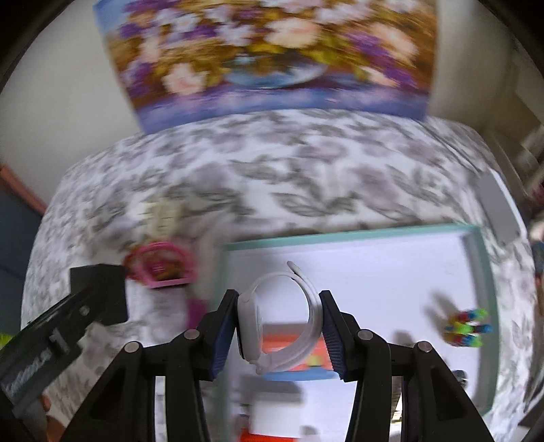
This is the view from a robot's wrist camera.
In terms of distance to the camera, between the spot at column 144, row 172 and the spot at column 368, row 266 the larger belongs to the spot at column 144, row 172.
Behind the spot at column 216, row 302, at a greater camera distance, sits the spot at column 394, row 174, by 3.2 centimetres.
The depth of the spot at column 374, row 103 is 27.9 centimetres.
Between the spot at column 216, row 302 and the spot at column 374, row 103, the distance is 39.0 centimetres.
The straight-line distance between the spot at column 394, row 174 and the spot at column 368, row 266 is 13.5 centimetres.
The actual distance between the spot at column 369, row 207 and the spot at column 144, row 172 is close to 36.8 centimetres.
